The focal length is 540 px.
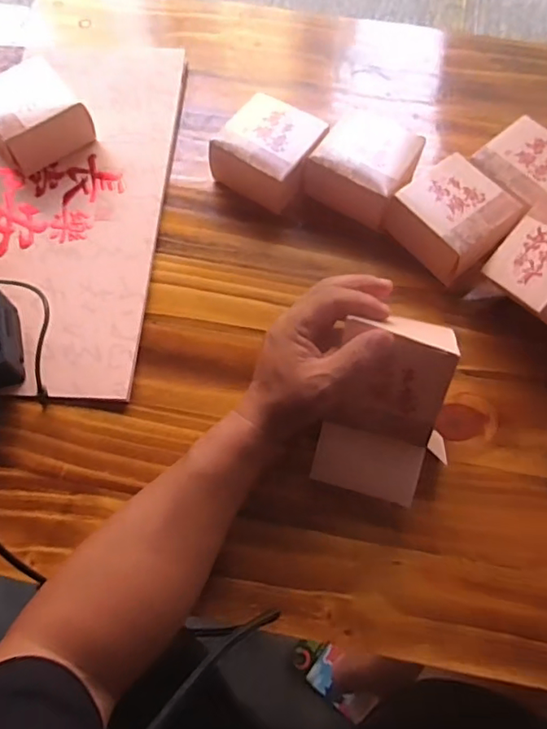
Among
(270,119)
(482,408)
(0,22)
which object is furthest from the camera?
(0,22)

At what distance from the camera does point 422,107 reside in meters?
0.62

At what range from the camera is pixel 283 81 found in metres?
0.64

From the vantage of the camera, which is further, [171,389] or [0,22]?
[0,22]

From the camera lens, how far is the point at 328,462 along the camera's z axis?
1.448 ft

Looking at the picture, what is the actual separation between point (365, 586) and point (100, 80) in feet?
1.98

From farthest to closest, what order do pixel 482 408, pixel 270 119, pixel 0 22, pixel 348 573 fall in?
pixel 0 22 → pixel 270 119 → pixel 482 408 → pixel 348 573

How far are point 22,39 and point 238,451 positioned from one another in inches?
24.16

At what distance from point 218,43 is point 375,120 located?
0.25m

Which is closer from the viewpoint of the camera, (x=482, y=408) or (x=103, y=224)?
(x=482, y=408)

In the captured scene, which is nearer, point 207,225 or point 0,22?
point 207,225

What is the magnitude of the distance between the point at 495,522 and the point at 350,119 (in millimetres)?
409

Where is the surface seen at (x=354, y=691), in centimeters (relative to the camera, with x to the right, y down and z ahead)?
(15.1, 61.1, 100.9)

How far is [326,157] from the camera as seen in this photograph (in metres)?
0.52

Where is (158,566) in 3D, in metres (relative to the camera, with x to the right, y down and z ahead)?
(-0.078, 0.137, 0.365)

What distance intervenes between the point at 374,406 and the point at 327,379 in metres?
0.06

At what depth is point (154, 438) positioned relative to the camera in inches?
18.57

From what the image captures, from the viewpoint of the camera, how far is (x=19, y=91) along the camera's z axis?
547 mm

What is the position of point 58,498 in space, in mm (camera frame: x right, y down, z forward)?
(-181, 113, 455)

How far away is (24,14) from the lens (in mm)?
699

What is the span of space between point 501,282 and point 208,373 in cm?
27.3

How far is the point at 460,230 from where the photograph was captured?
0.49 meters

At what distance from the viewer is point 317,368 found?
387mm
